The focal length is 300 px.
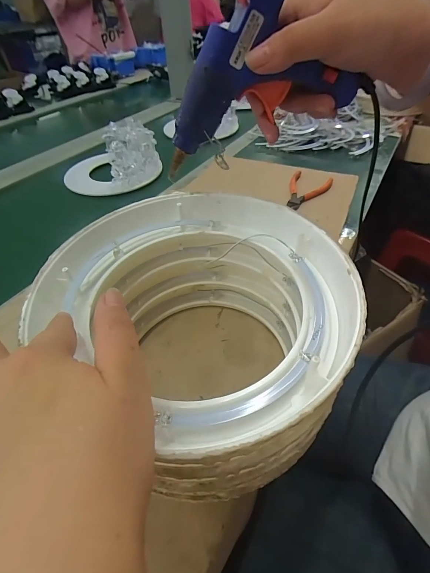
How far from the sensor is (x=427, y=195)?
77.2 centimetres

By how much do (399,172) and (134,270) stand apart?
2.527ft

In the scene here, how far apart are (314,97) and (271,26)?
0.184 feet

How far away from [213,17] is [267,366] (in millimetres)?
2524

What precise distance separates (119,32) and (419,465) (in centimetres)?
184.3

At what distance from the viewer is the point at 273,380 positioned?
0.175m

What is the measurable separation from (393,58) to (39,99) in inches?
50.62

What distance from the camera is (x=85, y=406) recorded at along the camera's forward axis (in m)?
0.103

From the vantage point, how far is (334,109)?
211 millimetres

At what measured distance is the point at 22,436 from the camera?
3.75 inches

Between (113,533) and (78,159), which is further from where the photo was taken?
(78,159)

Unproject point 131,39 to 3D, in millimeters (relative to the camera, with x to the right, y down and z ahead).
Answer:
(-415, -1223, 1451)

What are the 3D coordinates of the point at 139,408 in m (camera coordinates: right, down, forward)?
(-0.028, 0.046, 0.112)

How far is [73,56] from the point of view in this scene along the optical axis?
54.12 inches

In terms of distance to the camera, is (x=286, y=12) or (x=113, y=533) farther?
(x=286, y=12)

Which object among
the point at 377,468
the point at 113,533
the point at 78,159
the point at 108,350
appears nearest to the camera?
the point at 113,533

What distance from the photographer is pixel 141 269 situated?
28.6 cm

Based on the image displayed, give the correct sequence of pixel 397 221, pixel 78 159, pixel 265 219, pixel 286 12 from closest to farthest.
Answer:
pixel 286 12, pixel 265 219, pixel 78 159, pixel 397 221

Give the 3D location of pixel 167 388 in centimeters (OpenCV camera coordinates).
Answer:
(-4.5, 9.7, 28.3)

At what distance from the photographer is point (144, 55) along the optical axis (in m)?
1.271

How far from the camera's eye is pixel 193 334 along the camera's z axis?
0.326 meters

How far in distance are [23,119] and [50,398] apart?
113.2 centimetres
